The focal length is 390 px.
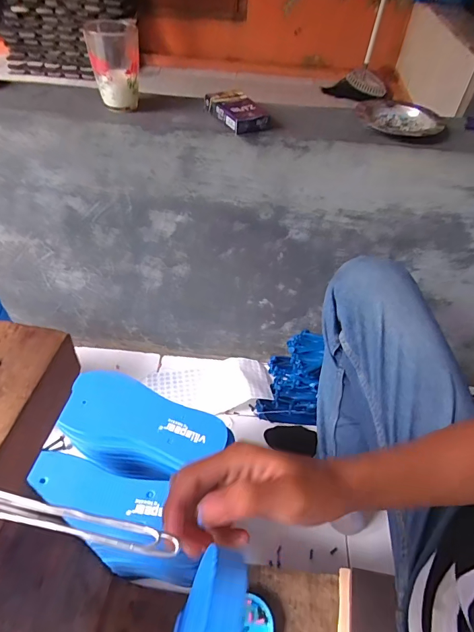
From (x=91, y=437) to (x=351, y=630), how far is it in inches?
16.33

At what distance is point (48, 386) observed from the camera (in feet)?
0.736

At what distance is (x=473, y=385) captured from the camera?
0.855 meters

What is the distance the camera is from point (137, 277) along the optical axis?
2.424ft

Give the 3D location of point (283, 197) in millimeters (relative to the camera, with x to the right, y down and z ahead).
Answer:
(71, -180, 590)

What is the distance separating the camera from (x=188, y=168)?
567 millimetres

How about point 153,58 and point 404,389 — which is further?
point 153,58

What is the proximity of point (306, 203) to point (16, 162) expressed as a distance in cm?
44.0

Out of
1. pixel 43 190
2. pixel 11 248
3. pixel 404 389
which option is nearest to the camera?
pixel 404 389

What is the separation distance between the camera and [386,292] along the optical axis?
454mm

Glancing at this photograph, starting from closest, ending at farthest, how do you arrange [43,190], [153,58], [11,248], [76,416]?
[76,416]
[43,190]
[11,248]
[153,58]

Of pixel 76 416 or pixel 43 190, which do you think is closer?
pixel 76 416

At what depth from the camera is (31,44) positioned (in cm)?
170.5

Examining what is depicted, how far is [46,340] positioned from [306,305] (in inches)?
22.28

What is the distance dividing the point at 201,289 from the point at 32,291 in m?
0.348

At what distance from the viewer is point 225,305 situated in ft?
2.533

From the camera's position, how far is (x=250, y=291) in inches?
28.89

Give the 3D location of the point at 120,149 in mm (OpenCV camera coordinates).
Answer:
(-166, -236, 550)

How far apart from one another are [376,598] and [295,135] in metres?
0.634

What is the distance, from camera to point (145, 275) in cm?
73.1

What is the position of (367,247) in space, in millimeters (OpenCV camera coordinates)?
(214, -112, 633)

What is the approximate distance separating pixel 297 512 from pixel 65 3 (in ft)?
6.907

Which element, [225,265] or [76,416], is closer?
[76,416]
